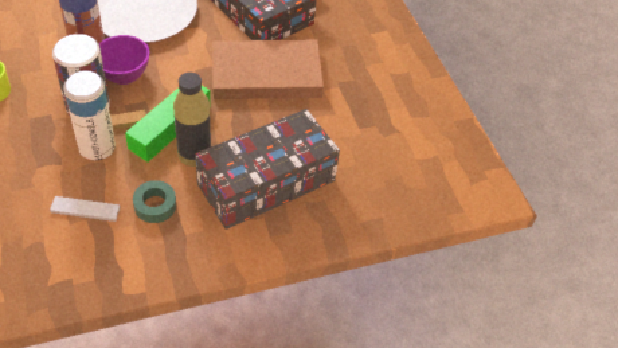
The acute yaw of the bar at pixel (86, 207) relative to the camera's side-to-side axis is 6 degrees.
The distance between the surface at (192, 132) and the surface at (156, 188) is 92 millimetres.
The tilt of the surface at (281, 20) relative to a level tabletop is 89 degrees.
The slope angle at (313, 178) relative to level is 90 degrees.
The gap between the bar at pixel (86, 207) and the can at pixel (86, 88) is 71 millimetres.
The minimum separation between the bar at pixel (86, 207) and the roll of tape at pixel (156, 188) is 19 millimetres.
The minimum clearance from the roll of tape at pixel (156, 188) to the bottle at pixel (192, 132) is 52 millimetres.
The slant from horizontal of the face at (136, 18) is 0 degrees.
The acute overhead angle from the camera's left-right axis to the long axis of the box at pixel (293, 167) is 31 degrees.
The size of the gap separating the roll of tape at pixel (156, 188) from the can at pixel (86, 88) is 81 millimetres.
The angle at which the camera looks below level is 52 degrees.
